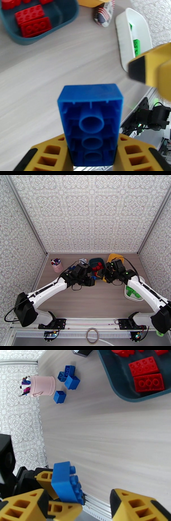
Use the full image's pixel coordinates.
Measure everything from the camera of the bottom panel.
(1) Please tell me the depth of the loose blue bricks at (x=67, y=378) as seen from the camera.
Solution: It's 35.1 cm away.
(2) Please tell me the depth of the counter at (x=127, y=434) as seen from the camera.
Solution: It's 27.4 cm away.
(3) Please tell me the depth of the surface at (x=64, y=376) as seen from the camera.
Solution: It's 37.8 cm away.
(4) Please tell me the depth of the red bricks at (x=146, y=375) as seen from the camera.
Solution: It's 18.3 cm away.
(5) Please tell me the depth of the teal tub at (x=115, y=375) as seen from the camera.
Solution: It's 21.5 cm away.
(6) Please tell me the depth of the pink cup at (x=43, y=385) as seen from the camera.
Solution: It's 42.6 cm away.
